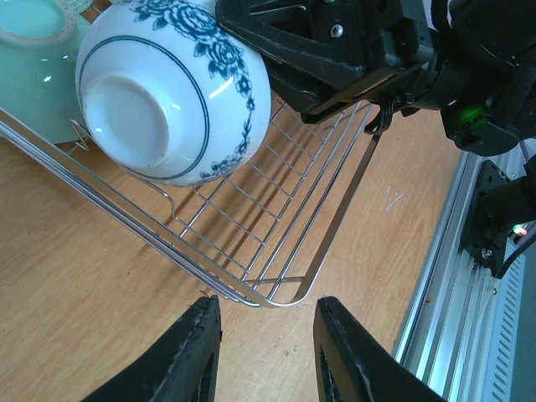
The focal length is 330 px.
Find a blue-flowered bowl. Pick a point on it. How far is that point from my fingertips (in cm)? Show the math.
Where the fingertips would meet: pixel (267, 314), depth ≈ 9.5 cm
Blue-flowered bowl: pixel (176, 84), depth ≈ 14.9 cm
Ahead = object depth - fingertip depth = 14.9 - 9.5 = 5.4 cm
Right of the fingertips ≈ -4.1 cm
Down from the fingertips ≈ -8.6 cm
Straight-line distance = √(ahead² + right² + down²) = √(5.4² + (-4.1)² + (-8.6)²) = 11.0 cm
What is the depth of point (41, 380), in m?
0.216
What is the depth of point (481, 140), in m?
0.257
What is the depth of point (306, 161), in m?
0.388
